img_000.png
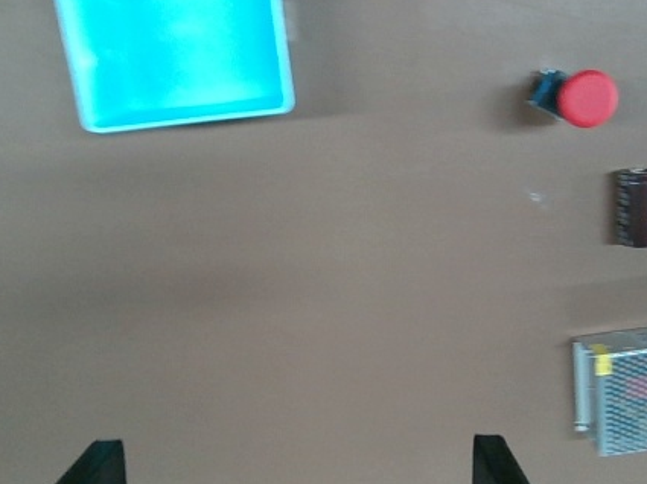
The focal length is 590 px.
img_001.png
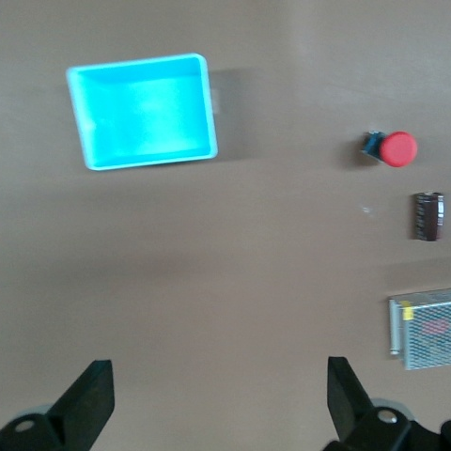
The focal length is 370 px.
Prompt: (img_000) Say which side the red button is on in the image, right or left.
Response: Right.

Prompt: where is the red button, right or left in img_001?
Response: Right.

